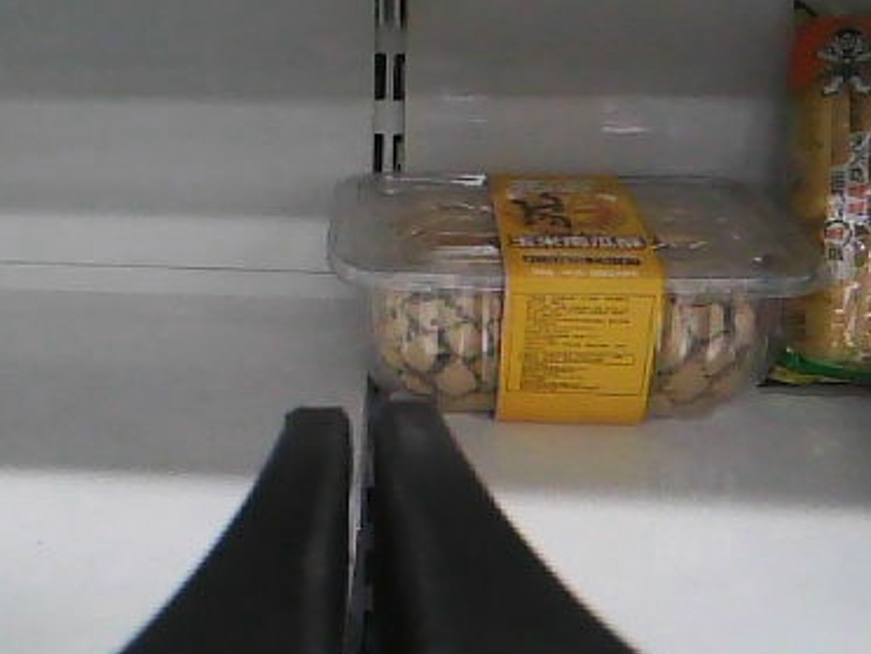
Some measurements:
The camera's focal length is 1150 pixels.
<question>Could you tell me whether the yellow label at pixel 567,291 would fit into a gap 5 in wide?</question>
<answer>Yes</answer>
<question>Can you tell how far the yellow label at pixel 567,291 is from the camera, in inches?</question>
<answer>20.9 in</answer>
